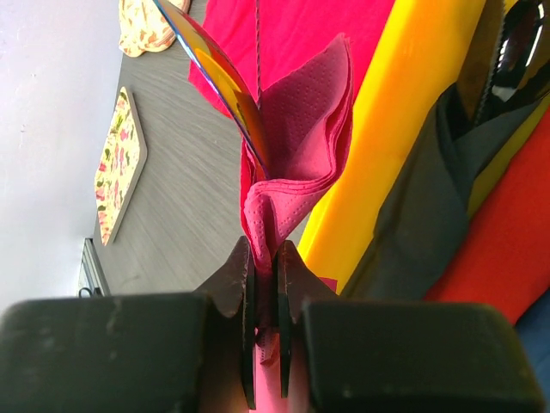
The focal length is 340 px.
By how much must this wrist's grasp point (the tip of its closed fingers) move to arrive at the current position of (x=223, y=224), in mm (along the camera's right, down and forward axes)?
(-57, 4, 237)

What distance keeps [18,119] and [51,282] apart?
475 millimetres

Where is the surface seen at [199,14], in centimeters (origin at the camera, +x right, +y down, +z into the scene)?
(-10.5, -26.4, 46.0)

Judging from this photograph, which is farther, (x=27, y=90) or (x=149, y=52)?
(x=27, y=90)

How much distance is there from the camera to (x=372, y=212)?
0.205 metres

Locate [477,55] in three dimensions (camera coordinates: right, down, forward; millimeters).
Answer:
(104, -78, 172)

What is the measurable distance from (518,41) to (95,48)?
0.870 m

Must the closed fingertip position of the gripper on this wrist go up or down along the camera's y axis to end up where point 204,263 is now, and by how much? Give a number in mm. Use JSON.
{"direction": "down", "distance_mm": 54}

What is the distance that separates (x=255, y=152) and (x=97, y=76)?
868 millimetres

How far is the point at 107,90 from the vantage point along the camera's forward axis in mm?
832

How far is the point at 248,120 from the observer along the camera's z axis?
10.8 centimetres

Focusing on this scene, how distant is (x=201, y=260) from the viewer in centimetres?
42.4

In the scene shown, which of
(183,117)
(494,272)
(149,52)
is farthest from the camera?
(149,52)

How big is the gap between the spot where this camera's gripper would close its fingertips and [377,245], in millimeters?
87

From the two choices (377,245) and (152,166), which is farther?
(152,166)

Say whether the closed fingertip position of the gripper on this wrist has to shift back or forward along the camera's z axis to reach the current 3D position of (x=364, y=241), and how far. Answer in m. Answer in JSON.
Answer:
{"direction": "forward", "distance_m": 0.065}

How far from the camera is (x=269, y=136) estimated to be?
0.118 metres

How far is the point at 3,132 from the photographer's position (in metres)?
0.754

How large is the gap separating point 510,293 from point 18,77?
0.939 m

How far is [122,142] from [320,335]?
760 mm

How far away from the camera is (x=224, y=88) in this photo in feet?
0.336

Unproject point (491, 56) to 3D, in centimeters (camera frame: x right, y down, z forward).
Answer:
(10.9, -7.5, 16.8)

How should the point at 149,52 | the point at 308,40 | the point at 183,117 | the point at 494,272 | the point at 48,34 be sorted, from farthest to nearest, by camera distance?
the point at 48,34 > the point at 149,52 > the point at 183,117 > the point at 308,40 > the point at 494,272

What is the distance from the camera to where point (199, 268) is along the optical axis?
0.426m

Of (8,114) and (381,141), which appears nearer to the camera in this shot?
(381,141)

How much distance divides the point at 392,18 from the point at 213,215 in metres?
0.297

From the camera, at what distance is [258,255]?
0.111 m
